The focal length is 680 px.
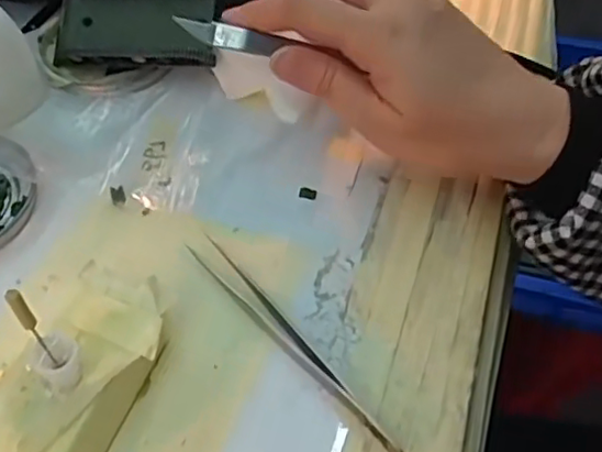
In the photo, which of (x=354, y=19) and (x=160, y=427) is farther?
(x=354, y=19)

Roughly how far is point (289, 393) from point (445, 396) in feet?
0.198

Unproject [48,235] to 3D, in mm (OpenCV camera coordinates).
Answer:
(-113, 4, 303)

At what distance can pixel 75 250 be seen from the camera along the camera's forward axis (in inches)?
11.71

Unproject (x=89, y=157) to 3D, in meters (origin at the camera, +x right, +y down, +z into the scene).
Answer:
(-0.102, -0.033, 0.325)

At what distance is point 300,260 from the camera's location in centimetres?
30.7

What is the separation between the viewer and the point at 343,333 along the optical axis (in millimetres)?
285

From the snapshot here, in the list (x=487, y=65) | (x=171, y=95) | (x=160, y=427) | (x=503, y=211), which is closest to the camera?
(x=160, y=427)

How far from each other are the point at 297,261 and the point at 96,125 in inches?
5.19

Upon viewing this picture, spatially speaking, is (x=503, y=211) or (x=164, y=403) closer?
(x=164, y=403)

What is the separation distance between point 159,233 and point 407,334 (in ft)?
0.387

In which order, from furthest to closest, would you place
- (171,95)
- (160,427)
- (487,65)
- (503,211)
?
(171,95) → (503,211) → (487,65) → (160,427)

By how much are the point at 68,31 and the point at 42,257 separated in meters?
0.144

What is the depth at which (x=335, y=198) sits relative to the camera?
0.328m

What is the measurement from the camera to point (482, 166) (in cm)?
29.4

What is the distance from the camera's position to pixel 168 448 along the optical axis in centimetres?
25.5

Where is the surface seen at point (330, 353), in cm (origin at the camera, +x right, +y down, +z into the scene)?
(1.2, 5.1, 27.9)

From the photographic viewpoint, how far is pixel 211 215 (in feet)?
1.051

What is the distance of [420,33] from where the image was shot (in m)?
0.287

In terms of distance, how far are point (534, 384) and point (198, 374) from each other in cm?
61.6

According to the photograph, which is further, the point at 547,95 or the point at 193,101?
the point at 193,101

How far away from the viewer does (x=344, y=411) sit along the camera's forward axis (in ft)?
0.868

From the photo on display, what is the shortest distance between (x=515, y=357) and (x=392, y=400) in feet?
1.915
